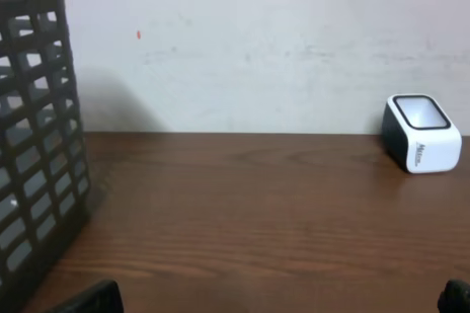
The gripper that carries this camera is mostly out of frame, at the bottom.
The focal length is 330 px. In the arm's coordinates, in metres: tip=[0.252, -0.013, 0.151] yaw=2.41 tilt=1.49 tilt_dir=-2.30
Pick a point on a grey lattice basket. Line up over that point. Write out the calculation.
Grey lattice basket: at (19, 176)
Where the gripper would land: below the picture
Error right in the picture ≈ -0.199 m
Error up in the picture ≈ 0.154 m
Picture right, in the arm's axes = (cos(yaw), sin(yaw)) = (cos(2.41), sin(2.41)) = (-0.744, 0.668)
Picture up, in the arm's axes = (-sin(yaw), cos(yaw)) = (-0.668, -0.744)
Move = error right * picture right + error up * picture up = -0.199 * (-0.744, 0.668) + 0.154 * (-0.668, -0.744) = (0.045, -0.248) m
Target = tip + move = (0.252, -0.013) + (0.045, -0.248) = (0.297, -0.261) m
Length of the move = sqrt(0.045^2 + (-0.248)^2) = 0.252 m
Already lined up (within 0.02 m)? 0.252 >= 0.02, so no
